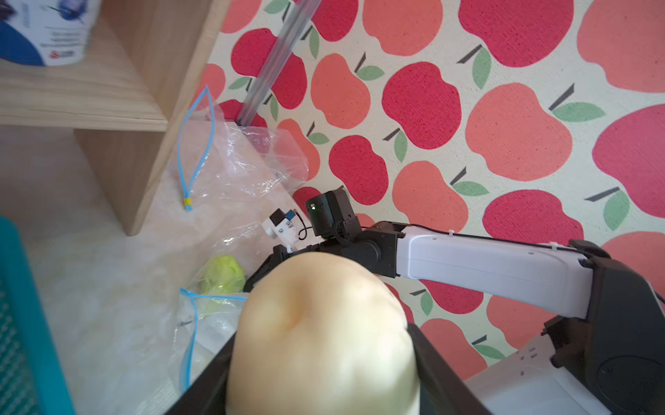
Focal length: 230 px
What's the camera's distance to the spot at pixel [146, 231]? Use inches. Around 14.5 in
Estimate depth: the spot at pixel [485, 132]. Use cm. Around 47.6 cm
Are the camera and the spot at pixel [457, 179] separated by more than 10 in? Yes
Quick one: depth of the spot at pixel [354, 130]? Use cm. Around 60.6 cm
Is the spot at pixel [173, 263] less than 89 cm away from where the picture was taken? Yes
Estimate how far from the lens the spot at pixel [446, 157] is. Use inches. Around 20.4 in
